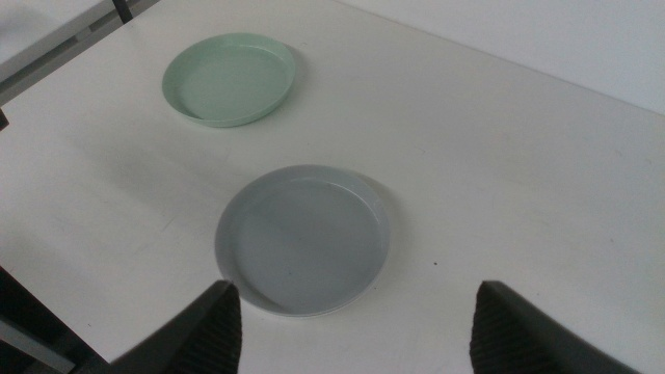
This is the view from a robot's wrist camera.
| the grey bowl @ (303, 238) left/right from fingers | 3.7 cm to the left |
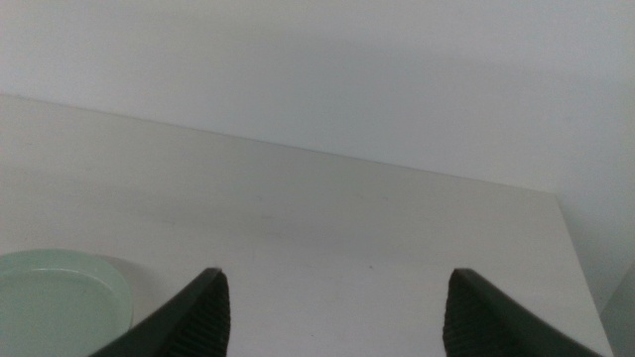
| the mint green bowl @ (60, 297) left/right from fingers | 23.9 cm to the left |
